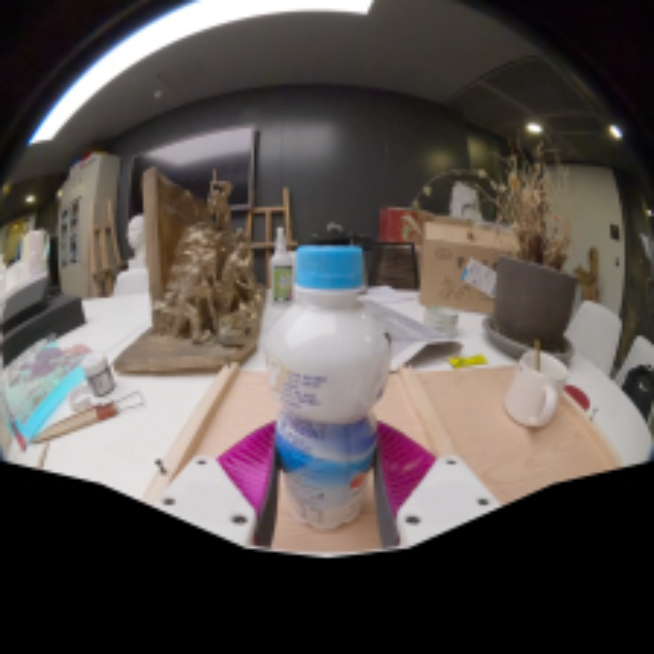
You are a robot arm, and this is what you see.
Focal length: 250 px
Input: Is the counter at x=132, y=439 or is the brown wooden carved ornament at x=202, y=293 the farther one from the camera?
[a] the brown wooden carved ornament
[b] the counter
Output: a
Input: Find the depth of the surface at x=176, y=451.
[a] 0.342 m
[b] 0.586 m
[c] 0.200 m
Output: c
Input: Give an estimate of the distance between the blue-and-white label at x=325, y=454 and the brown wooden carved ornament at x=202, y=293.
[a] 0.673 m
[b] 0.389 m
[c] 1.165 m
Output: b
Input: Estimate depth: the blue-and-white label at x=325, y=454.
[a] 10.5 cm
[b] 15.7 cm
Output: a
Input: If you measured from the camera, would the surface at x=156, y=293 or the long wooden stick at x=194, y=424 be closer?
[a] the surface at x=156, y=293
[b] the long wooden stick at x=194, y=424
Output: b
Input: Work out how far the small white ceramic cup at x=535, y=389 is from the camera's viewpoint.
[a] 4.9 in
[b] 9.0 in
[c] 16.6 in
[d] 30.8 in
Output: b
